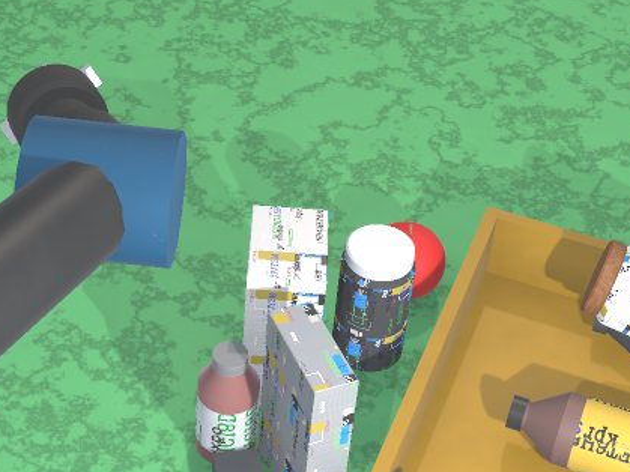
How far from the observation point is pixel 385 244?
1343mm

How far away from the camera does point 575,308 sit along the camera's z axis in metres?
1.488

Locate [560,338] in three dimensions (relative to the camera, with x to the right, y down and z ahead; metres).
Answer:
(0.234, 0.098, 1.456)

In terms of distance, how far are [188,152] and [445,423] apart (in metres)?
0.445

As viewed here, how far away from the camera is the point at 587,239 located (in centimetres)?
145.6

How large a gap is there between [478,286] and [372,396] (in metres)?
0.179

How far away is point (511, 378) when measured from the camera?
1.414 m

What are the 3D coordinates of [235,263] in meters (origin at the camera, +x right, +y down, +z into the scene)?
(-0.079, 0.028, 1.503)

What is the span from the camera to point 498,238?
1485 millimetres

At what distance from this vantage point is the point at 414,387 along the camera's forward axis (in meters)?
1.299

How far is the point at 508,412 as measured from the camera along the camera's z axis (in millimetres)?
1325

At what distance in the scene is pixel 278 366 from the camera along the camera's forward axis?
122.5 cm
